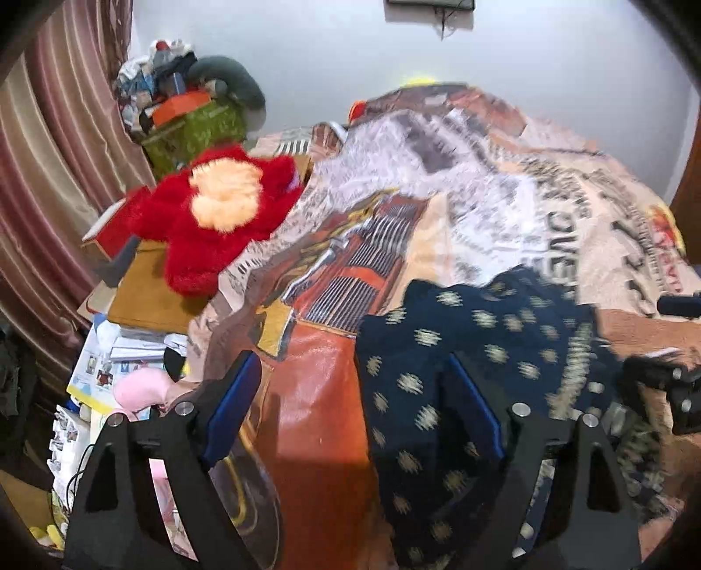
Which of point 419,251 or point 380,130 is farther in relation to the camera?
point 380,130

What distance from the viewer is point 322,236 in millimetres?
252

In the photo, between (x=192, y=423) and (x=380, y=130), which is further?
(x=380, y=130)

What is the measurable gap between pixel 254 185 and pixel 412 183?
0.765 feet

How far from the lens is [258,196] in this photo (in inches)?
14.39

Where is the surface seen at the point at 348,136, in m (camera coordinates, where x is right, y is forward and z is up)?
(-0.004, 0.485, 0.294)

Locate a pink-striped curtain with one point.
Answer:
(57,131)

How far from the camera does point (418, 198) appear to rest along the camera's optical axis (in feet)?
1.008

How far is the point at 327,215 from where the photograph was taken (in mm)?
294

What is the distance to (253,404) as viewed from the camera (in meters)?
0.156

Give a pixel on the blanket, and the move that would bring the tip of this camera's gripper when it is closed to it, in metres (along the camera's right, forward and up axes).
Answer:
(316,394), offset (-0.022, 0.030, -0.037)

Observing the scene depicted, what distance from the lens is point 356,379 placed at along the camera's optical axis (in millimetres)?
169

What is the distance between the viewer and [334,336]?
0.181 m

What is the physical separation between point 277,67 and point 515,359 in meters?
1.556

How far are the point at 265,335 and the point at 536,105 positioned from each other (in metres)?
1.610

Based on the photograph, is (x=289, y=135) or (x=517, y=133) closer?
(x=517, y=133)

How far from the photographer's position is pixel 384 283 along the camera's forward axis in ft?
0.724

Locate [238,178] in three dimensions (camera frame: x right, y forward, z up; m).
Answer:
(-0.171, 0.360, 0.158)

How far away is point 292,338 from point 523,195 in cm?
32.4
